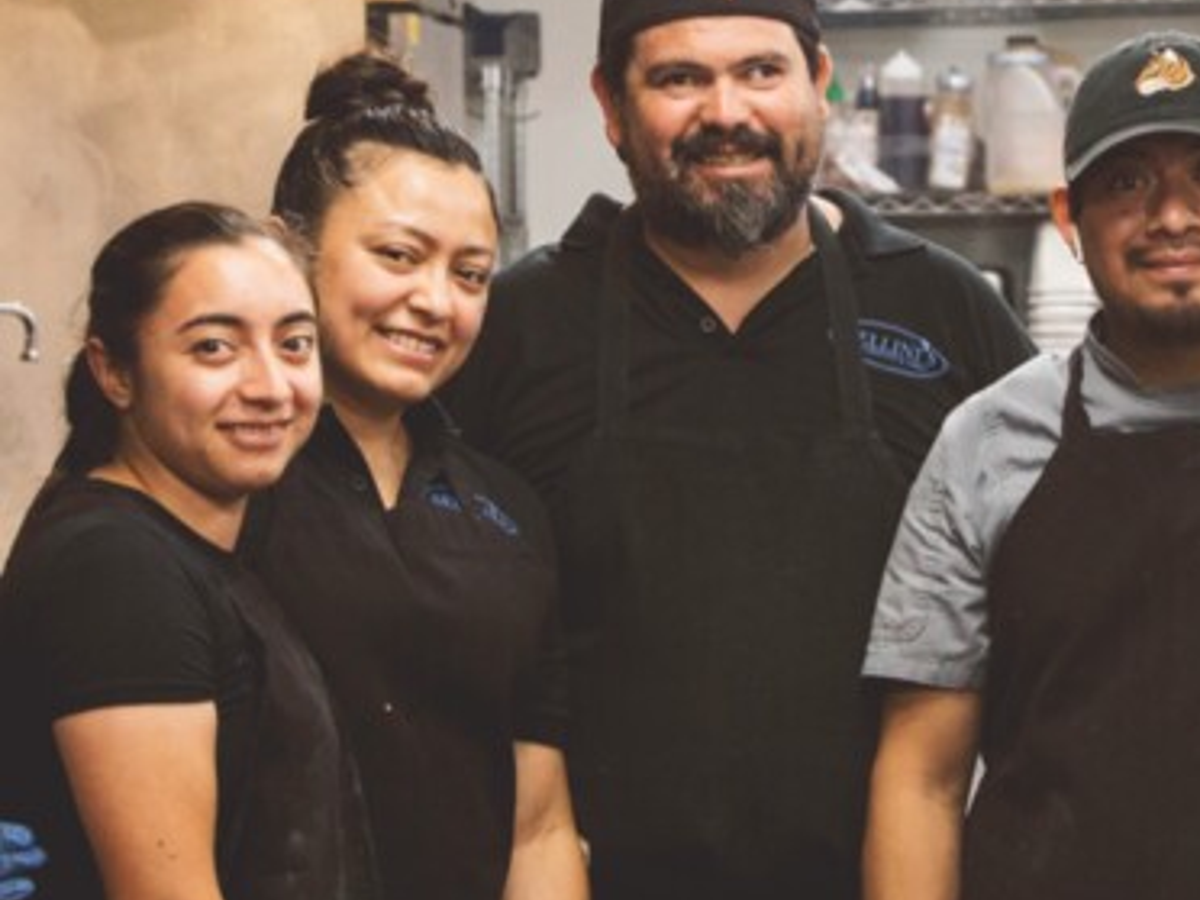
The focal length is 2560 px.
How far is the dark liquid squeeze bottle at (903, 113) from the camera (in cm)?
606.6
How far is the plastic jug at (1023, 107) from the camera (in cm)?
596.9
